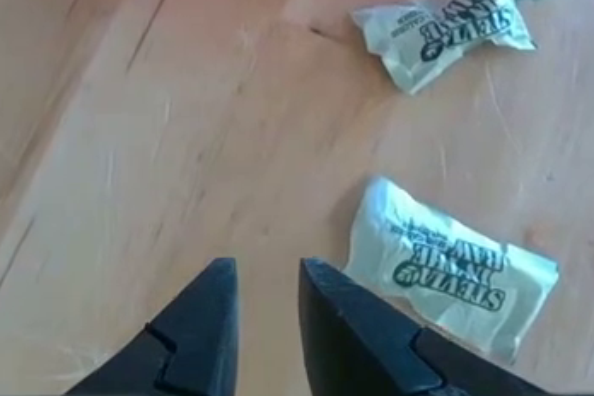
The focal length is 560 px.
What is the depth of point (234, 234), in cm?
16.0
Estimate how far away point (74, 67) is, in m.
0.17
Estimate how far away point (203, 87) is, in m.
0.17
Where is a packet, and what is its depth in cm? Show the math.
Pixel: (475, 282)
Endpoints: (354, 226), (534, 316)
Size in the image = √((534 − 354)² + (316 − 226)²) = 201 px
Physical size ≈ 5.8 cm
Depth = focal length × physical size ÷ size in the image = 560 × 5.8 ÷ 201 = 16.2 cm
